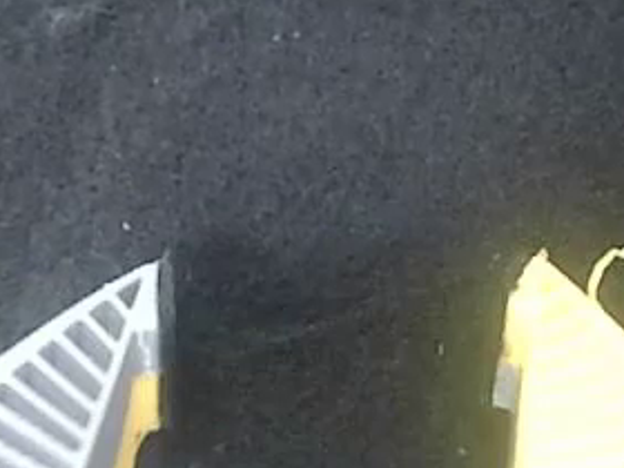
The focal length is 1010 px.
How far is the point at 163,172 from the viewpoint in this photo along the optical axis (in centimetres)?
12.5

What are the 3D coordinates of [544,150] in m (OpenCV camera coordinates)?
(0.030, -0.011, 0.132)

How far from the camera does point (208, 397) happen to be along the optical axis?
13.0cm

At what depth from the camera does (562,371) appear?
10.4 centimetres

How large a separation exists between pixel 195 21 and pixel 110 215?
0.026 metres

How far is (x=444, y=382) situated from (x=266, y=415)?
0.077 ft

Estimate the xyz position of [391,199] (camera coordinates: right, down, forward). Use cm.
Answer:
(1.0, -0.4, 13.0)

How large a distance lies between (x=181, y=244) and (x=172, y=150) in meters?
0.012

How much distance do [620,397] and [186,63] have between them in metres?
0.063

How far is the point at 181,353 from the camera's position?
12.9cm

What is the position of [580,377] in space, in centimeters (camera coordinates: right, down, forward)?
(2.6, 1.4, 10.3)

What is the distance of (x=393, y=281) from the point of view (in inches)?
5.17

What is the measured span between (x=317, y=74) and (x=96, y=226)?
0.033 meters

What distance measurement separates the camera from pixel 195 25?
123 millimetres

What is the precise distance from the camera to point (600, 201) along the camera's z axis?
0.439 ft

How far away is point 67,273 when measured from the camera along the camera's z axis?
12.6 centimetres

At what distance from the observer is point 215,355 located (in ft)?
0.425
